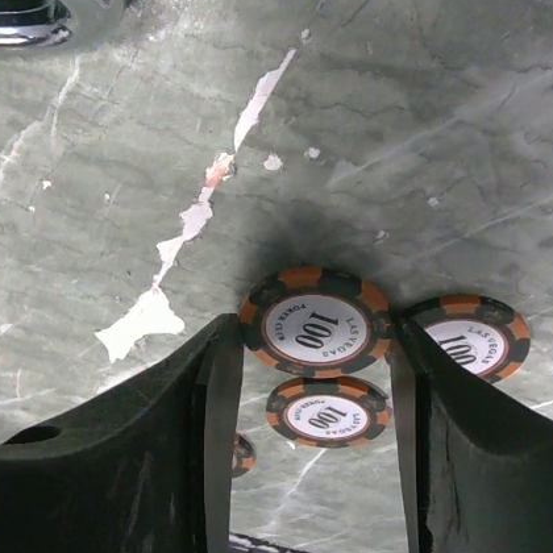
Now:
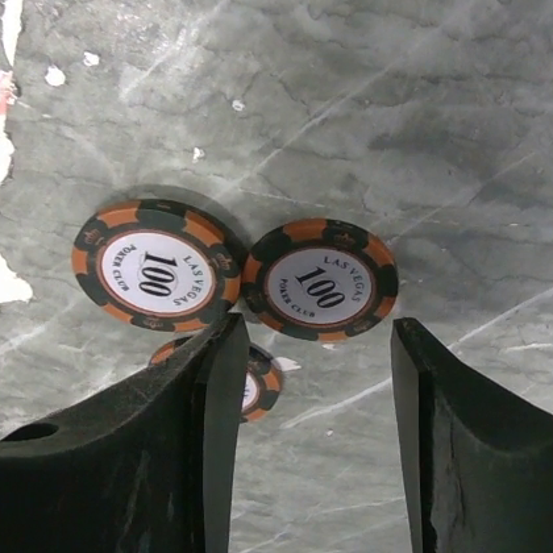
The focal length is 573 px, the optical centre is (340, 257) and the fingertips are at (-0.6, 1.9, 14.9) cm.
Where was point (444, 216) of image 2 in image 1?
out of view
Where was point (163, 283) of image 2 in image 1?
[319, 338]
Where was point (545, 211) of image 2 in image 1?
out of view
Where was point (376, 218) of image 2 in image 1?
[524, 299]
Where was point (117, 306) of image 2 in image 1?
[268, 352]
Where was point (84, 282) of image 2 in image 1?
[246, 330]
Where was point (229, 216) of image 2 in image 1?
[392, 286]
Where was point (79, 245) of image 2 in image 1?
[253, 300]
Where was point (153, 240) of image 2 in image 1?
[324, 302]
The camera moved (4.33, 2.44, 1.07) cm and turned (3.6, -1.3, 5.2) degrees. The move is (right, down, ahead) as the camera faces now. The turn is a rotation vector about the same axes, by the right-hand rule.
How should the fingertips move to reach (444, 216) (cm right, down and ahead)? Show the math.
Same point in image 1: out of view, so can't triangulate
Depth ≈ 13.4 cm
Right of the camera = (x - centre x) · depth / focal length = (444 - 340) · 13.4 / 573 = 2.4 cm
Down from the camera = (y - centre y) · depth / focal length = (216 - 257) · 13.4 / 573 = -1.0 cm
From the fingertips = (right, down, depth) - fingertips = (2.4, -1.0, 13.4) - (-0.6, 1.9, 14.9) = (3.0, -2.9, -1.5) cm
Between the fingers? no
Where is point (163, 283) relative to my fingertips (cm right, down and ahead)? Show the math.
Same point in image 1: (319, 338)
Lens distortion: small
Without the rotation = (319, 338) rotated by (-3.6, 1.3, -5.2) degrees = (341, 376)
Shift in x = 341 - 163 = 178 px
Pixels from centre = 341 - 340 = 1 px
Depth = (focal length · move right - pixels from centre · move ahead) / shift = (573 · 4.33 - 1 · 1.07) / 178 = (2481.09 - 1.07) / 178 = 2480.02 / 178 = 13.9 cm
Right of the camera = (x - centre x) · depth / focal length = (163 - 340) · 13.9 / 573 = -4.3 cm
Down from the camera = (y - centre y) · depth / focal length = (283 - 257) · 13.9 / 573 = 0.6 cm
From the fingertips = (right, down, depth) - fingertips = (-4.3, 0.6, 13.9) - (-0.6, 1.9, 14.9) = (-3.7, -1.3, -1.0) cm
Between the fingers? maybe
